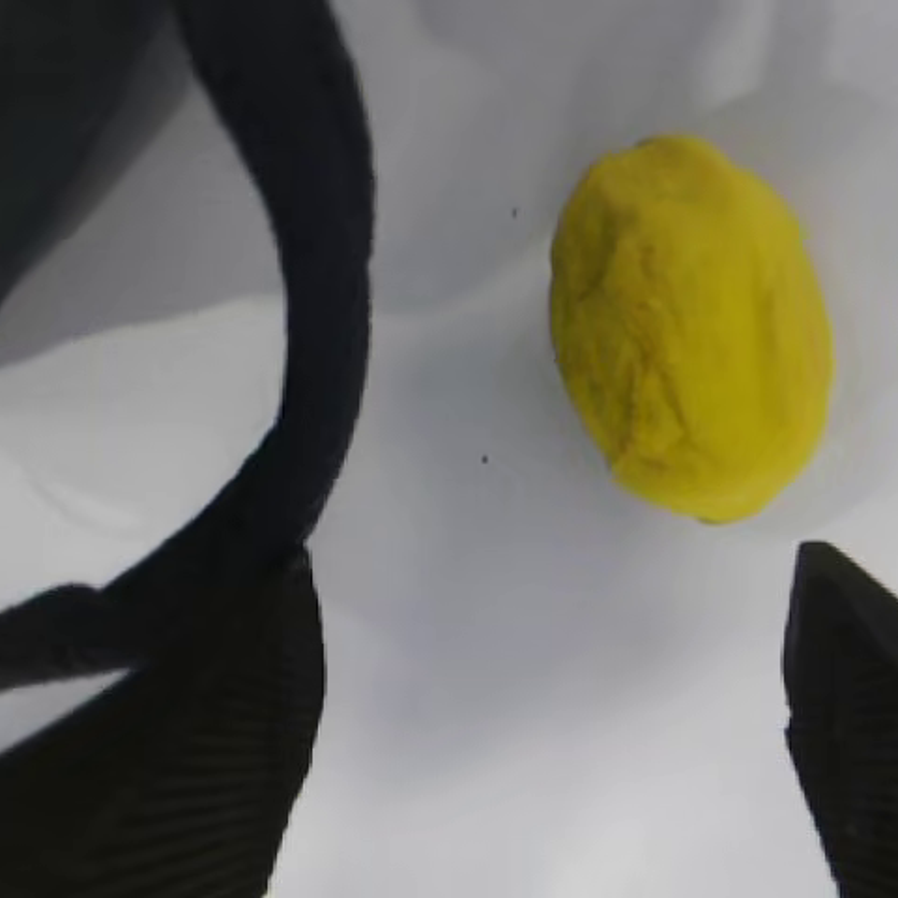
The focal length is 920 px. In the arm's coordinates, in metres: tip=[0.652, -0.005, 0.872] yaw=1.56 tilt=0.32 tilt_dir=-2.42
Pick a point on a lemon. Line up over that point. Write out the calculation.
Lemon: at (691, 328)
Going straight down, the gripper lands at: (607, 489)
Error right in the picture: about 0.016 m
Error up in the picture: about 0.033 m
Picture right, in the arm's axes = (cos(yaw), sin(yaw)) = (cos(1.56), sin(1.56)) = (0.011, 1.000)
Picture up, in the arm's axes = (-sin(yaw), cos(yaw)) = (-1.000, 0.011)
Move = error right * picture right + error up * picture up = 0.016 * (0.011, 1.000) + 0.033 * (-1.000, 0.011) = (-0.033, 0.016) m
New position = tip + move = (0.652, -0.005) + (-0.033, 0.016) = (0.619, 0.011) m
Length of the move = sqrt((-0.033)^2 + 0.016^2) = 0.037 m
Already lined up (within 0.02 m)? 0.037 >= 0.02, so no
